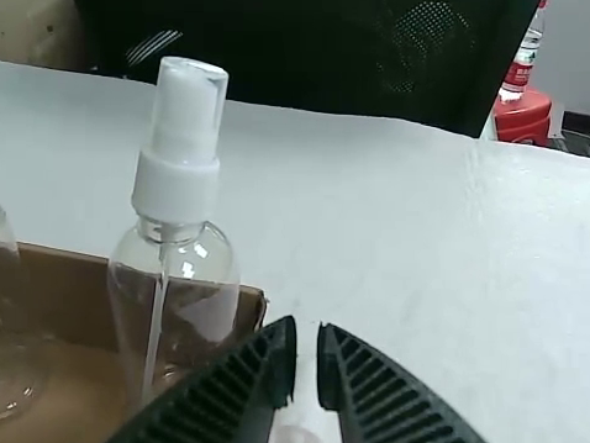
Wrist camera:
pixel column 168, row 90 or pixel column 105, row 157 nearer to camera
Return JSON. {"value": "pixel column 168, row 90"}
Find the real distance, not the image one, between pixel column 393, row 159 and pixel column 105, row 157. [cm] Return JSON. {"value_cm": 19.7}
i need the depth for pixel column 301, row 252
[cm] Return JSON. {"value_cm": 31.7}
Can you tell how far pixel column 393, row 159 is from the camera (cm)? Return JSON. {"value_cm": 40.9}
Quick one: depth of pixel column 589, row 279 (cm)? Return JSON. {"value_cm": 32.5}
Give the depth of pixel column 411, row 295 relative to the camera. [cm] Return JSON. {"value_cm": 29.8}
